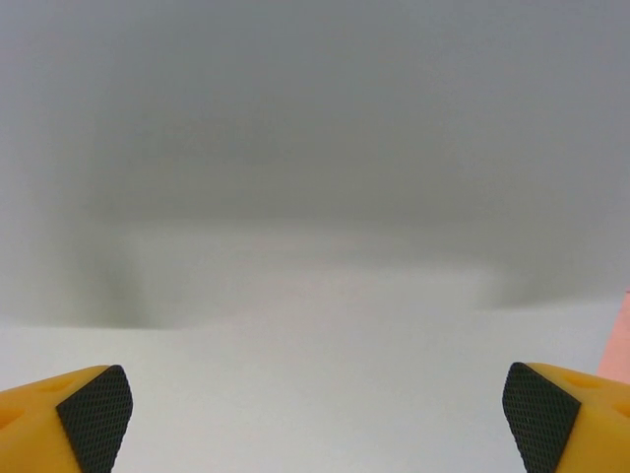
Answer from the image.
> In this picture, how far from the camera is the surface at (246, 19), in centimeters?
7.8 centimeters
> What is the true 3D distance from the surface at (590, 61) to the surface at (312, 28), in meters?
0.061 meters
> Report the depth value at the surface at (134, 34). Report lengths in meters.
0.078 meters
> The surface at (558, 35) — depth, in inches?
3.2 inches
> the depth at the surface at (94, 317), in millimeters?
106 millimeters
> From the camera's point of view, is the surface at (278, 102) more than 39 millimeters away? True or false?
true
